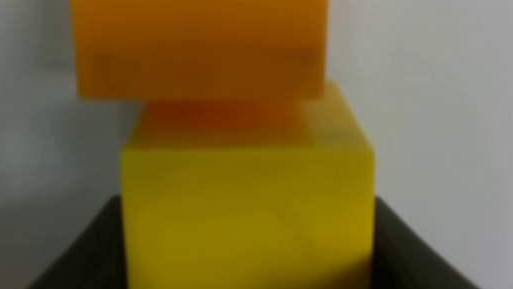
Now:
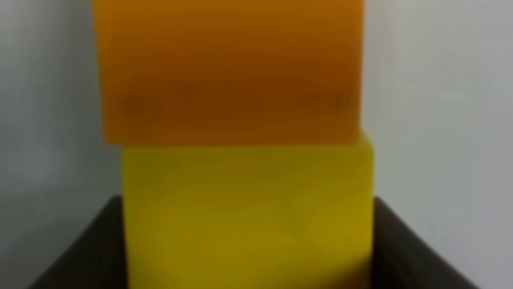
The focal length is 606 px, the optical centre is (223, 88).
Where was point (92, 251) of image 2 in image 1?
on the gripper
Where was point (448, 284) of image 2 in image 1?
on the gripper
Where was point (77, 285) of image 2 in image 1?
on the gripper
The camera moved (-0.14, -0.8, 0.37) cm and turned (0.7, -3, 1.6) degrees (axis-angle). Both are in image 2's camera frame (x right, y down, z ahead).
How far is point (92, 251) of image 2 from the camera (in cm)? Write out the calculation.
Same point in image 1: it moves with the camera, so can't triangulate
Depth by eye ≈ 11.6 cm
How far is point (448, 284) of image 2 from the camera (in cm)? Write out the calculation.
Same point in image 1: it moves with the camera, so can't triangulate
Depth by eye ≈ 10.0 cm
